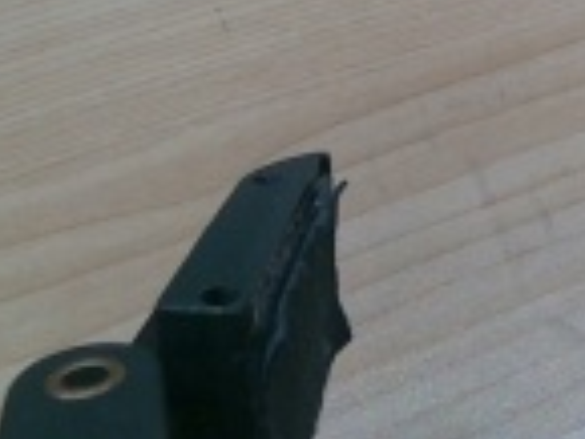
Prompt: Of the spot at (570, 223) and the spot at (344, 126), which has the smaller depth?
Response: the spot at (570, 223)

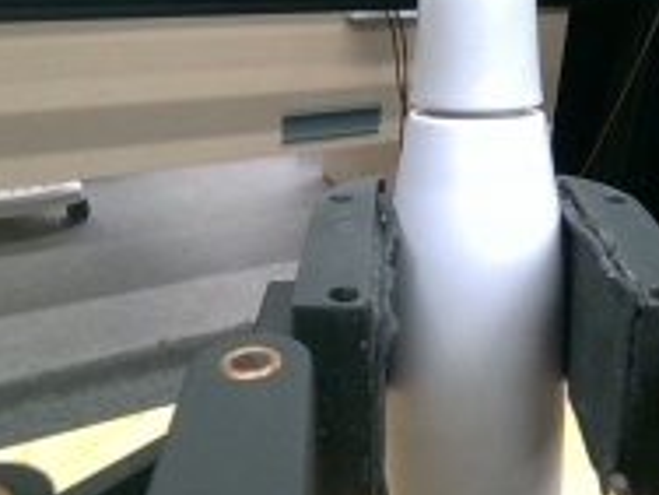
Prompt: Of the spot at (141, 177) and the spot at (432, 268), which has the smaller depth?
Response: the spot at (432, 268)

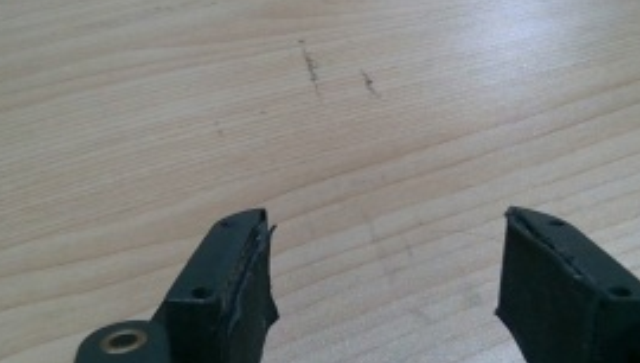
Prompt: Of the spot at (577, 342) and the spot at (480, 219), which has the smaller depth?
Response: the spot at (577, 342)

